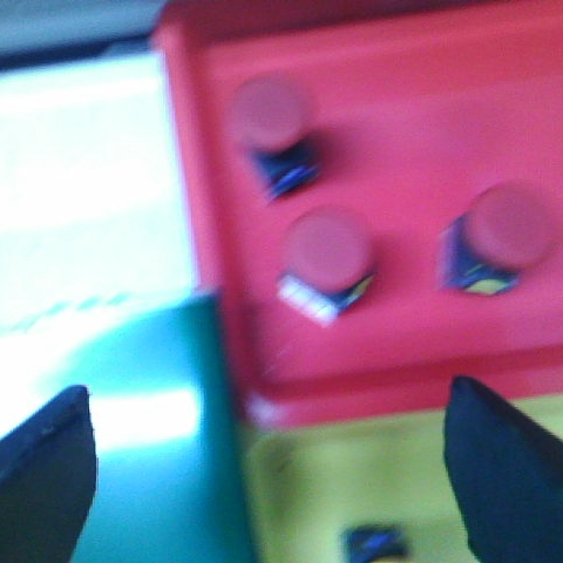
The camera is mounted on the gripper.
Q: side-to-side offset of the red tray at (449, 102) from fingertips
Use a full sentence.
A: Relative to the jaws, the side-to-side position of the red tray at (449, 102) is 10.1 centimetres to the right.
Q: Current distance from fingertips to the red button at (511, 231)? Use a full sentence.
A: The red button at (511, 231) is located 16.8 centimetres from the end effector's fingertips.
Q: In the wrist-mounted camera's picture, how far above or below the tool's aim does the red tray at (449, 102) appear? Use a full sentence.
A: Aligning the fingers with the red tray at (449, 102), as seen in the wrist camera, takes a vertical move of 4.2 centimetres up.
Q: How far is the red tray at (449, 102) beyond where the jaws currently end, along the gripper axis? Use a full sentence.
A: The forward distance from the fingertips along the approach axis to the red tray at (449, 102) is 25.4 centimetres.
